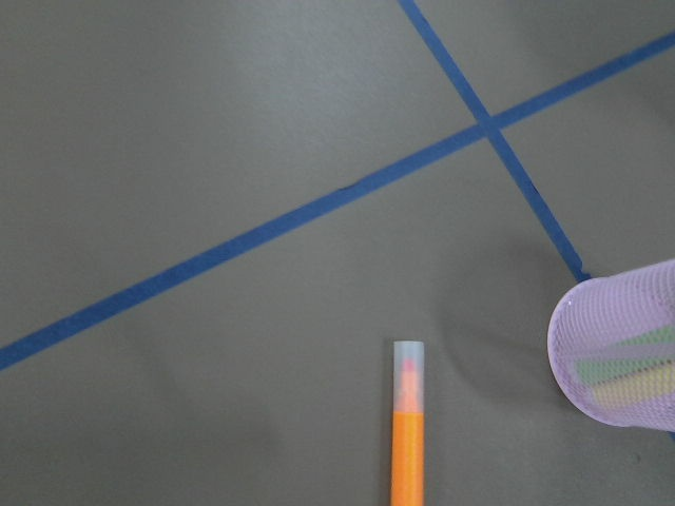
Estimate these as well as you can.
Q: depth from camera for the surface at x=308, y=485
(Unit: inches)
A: About 9.5 in.
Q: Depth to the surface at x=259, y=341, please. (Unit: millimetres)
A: About 255 mm.
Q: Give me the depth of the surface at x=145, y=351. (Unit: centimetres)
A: About 24.6 cm.
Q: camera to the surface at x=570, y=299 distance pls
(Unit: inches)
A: About 10.8 in.
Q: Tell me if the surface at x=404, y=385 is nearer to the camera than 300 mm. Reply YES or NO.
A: YES.
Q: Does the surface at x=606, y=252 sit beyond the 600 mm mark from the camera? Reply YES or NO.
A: NO.
